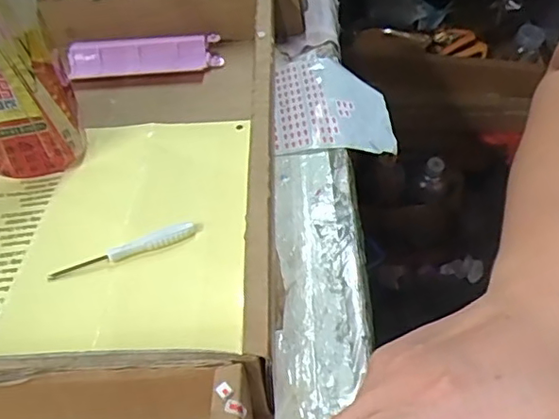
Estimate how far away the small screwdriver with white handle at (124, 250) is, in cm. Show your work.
Endpoints: (49, 279), (199, 223)
True size ≈ 9.2 cm
Size in pixels = √((199 − 49)² + (279 − 223)²) = 160 px
Focal length ≈ 570 px
Distance from the camera = focal length × true size / size in pixels = 570 × 9.2 / 160 = 32.8 cm
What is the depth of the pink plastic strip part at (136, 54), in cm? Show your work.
Endpoints: (69, 69), (223, 58)
True size ≈ 12.8 cm
Size in pixels = √((223 − 69)² + (69 − 58)²) = 154 px
Distance from the camera = focal length × true size / size in pixels = 570 × 12.8 / 154 = 47.4 cm
